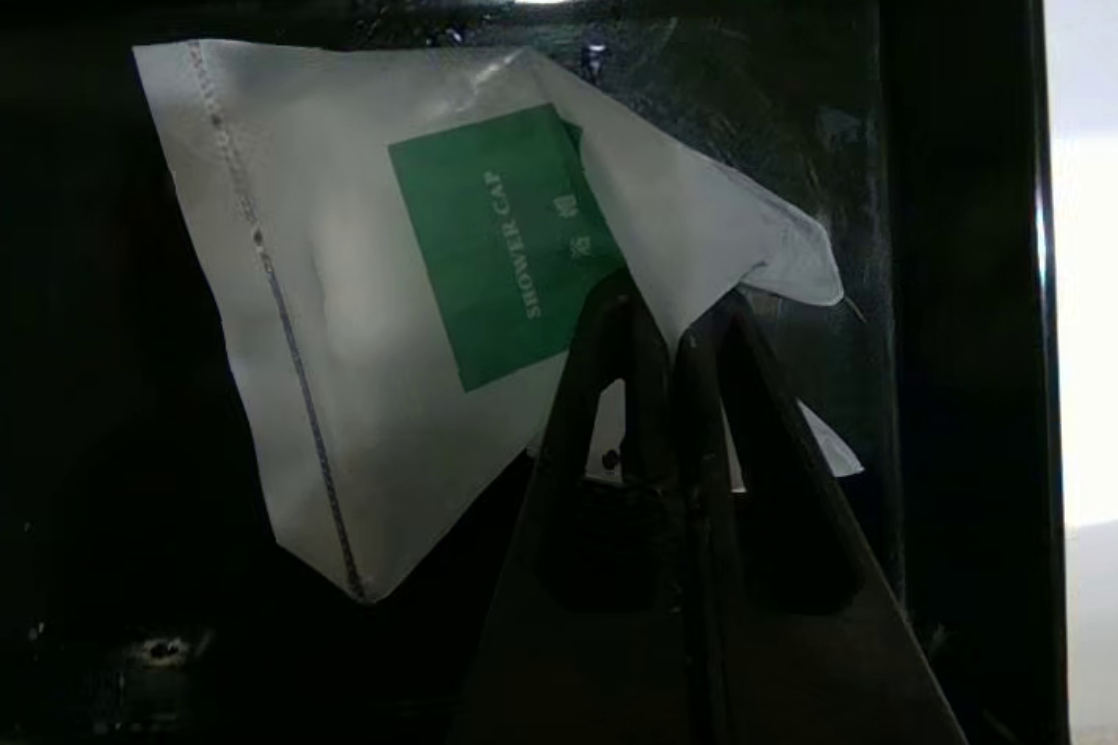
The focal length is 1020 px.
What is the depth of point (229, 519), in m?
0.148
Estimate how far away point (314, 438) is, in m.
0.144
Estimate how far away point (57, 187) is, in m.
0.143
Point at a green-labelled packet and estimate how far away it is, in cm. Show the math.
Position in the image: (518, 250)
Opposite edges: (479, 123), (552, 355)
Apparent size = √((552 - 479)² + (355 - 123)²) = 243 px
True size ≈ 3.3 cm
Depth = focal length · true size / apparent size = 1020 · 3.3 / 243 = 13.9 cm
